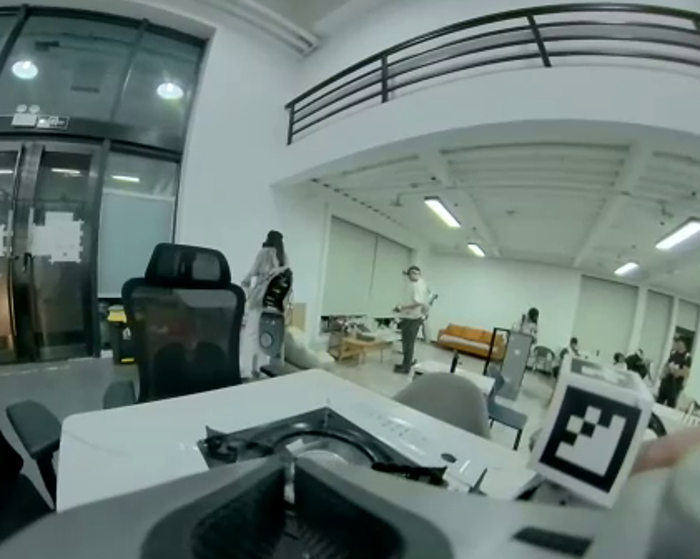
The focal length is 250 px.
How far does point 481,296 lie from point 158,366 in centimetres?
621.3

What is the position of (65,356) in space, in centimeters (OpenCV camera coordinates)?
(-301.2, 66.8, 153.1)

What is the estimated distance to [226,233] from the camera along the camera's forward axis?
2.886 meters

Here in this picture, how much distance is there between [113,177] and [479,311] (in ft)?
22.425

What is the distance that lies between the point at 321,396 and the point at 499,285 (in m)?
6.021

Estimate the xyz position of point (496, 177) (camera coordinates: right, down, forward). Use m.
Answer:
(1.823, -1.299, 3.054)

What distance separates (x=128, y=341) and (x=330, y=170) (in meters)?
2.978

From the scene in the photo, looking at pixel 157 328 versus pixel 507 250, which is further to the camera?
pixel 507 250

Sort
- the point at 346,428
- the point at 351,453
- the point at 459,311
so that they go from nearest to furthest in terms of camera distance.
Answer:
the point at 351,453, the point at 346,428, the point at 459,311

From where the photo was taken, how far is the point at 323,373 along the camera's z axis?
2.428ft

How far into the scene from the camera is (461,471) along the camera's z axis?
24.8 cm

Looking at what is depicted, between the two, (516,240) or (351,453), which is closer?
(351,453)

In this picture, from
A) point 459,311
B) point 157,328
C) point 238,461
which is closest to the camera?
point 238,461

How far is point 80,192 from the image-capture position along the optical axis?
1.715 m

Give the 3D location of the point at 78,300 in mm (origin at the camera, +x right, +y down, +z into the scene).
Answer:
(-2800, 52, 1706)

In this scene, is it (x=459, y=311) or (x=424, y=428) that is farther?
(x=459, y=311)

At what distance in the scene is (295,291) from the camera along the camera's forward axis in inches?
149.50

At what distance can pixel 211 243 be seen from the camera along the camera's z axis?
8.990 feet

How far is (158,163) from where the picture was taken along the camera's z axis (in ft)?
7.903

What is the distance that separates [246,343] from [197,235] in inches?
55.22

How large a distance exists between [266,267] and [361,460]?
7.738 feet

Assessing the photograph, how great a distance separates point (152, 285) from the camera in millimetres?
760

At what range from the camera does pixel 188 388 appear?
788 millimetres
